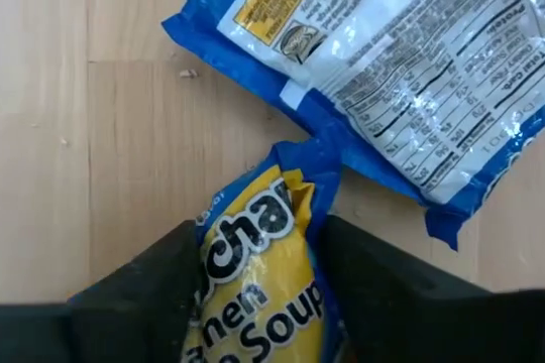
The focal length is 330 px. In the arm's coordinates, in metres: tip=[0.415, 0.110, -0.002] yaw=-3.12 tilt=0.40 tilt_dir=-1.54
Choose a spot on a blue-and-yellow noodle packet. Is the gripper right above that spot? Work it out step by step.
Blue-and-yellow noodle packet: pixel (257, 264)
Spot straight below the gripper: (258, 237)
Offset right in the image ≈ -0.002 m
Offset up in the image ≈ -0.005 m
Image right, in the arm's axes = (cos(yaw), sin(yaw)) = (cos(-3.12), sin(-3.12)) = (-1.000, -0.022)
Image up, in the arm's axes = (-sin(yaw), cos(yaw)) = (0.022, -1.000)
Move = offset right · image right + offset up · image up = -0.002 · (-1.000, -0.022) + (-0.005) · (0.022, -1.000) = (0.002, 0.005) m
New position = tip + move = (0.415, 0.110) + (0.002, 0.005) = (0.417, 0.115) m
Distance to move = √(0.002² + 0.005²) = 0.005 m
Lined up (within 0.02 m)? 0.005 < 0.02, so yes
